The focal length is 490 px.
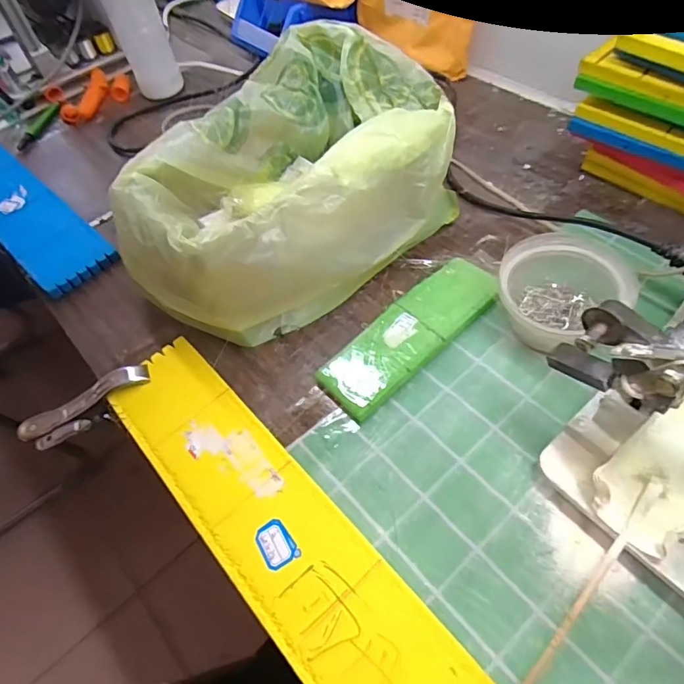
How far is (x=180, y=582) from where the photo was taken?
3.186ft

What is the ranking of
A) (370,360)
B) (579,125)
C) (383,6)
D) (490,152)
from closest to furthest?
(370,360), (579,125), (490,152), (383,6)

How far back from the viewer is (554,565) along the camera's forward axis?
12.53 inches

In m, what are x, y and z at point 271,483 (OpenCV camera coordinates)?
(-0.050, 0.102, 0.355)

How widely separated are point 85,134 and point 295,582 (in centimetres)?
68.2

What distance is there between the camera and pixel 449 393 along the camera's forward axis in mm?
397

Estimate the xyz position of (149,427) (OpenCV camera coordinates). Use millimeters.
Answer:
(-155, 69, 398)

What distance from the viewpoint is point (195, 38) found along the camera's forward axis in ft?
2.623

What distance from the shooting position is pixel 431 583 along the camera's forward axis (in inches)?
12.58

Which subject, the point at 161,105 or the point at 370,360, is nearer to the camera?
the point at 370,360

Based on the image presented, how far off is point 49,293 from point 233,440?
27.1 cm

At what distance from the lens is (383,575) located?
313mm

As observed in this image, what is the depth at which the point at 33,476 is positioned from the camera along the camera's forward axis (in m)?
1.334

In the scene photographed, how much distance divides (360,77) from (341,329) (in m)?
0.240

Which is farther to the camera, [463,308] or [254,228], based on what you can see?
[463,308]

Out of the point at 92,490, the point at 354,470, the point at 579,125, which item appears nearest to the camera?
the point at 354,470

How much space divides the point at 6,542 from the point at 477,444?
1133 millimetres

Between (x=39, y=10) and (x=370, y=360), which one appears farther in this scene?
(x=39, y=10)

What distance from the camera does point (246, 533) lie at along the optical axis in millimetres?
336

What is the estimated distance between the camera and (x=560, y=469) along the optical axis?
33.3 centimetres

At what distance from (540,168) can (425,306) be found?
0.788 ft

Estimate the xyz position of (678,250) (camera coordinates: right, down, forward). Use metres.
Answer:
(0.262, -0.072, 0.385)

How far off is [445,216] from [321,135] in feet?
0.480
